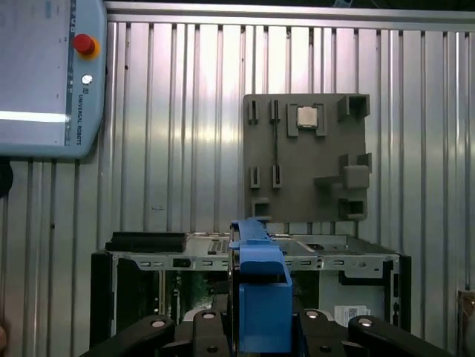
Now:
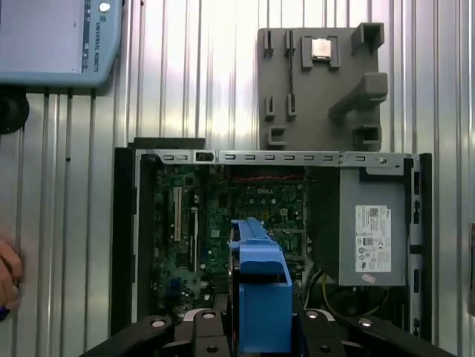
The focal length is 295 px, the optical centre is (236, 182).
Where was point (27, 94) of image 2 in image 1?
[11, 162]
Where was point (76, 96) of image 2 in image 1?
[60, 164]
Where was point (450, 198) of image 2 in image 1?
[436, 266]
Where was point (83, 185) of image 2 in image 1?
[68, 254]
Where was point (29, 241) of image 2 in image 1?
[13, 310]
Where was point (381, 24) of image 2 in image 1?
[367, 96]
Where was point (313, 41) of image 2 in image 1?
[299, 109]
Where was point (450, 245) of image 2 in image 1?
[437, 313]
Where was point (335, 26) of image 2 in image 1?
[321, 89]
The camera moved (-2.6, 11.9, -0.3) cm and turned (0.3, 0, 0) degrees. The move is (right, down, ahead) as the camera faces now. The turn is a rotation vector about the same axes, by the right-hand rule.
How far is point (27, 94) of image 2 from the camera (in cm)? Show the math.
Same point in image 1: (11, 162)
Lens distortion: small
Corrected for the turn = (11, 162) rotated by (-0.3, 0, 0) degrees = (11, 164)
Parallax in y = 164 - 94 = 70 px
Pixels from centre = 164 - 182 = -18 px
Depth = (focal length * move down - pixels from centre * move ahead) / parallax = (295 * 11.9 - (-18) * (-0.3)) / 70 = (3510.5 - 5.4) / 70 = 3505.1 / 70 = 50.1 cm
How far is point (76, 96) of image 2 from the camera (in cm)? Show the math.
Same point in image 1: (60, 164)
Lens distortion: small
Corrected for the turn = (60, 164) rotated by (-0.3, 0, 0) degrees = (60, 166)
Parallax in y = 166 - 96 = 70 px
Pixels from centre = 166 - 182 = -16 px
Depth = (focal length * move down - pixels from centre * move ahead) / parallax = (295 * 11.9 - (-16) * (-0.3)) / 70 = (3510.5 - 4.8) / 70 = 3505.7 / 70 = 50.1 cm
